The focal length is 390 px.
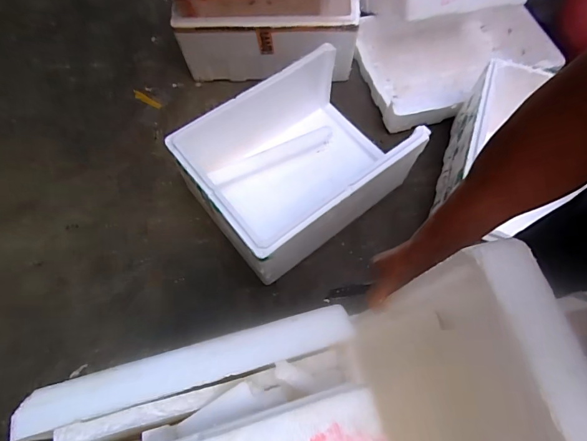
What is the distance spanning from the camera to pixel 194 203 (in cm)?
127.7

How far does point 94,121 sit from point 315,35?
838 millimetres

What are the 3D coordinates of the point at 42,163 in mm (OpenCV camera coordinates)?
(-881, -200, 1382)

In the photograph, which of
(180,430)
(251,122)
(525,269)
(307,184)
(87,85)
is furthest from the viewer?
(87,85)

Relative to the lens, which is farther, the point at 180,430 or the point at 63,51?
the point at 63,51

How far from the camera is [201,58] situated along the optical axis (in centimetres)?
139.4

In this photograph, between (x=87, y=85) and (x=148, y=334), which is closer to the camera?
(x=148, y=334)

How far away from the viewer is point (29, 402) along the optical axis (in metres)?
0.481

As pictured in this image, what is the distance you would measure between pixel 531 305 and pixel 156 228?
1085mm

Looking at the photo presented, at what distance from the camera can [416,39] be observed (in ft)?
5.088

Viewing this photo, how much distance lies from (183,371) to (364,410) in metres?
0.233

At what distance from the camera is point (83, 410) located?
0.482 meters

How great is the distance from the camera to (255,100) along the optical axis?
1.140 meters

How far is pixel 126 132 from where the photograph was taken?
1.385 m

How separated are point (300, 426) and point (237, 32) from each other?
1.147 m

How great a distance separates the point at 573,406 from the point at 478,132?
89.3 cm

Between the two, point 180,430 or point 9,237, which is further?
point 9,237

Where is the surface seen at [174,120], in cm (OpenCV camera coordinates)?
(-43.7, -36.7, 144.4)

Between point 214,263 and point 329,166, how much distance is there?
19.71 inches

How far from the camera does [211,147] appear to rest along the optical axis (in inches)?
44.78

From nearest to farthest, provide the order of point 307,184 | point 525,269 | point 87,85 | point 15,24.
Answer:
point 525,269 → point 307,184 → point 87,85 → point 15,24

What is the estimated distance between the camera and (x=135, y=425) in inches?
19.96

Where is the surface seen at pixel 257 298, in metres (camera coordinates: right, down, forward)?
(-0.117, 0.252, 1.278)
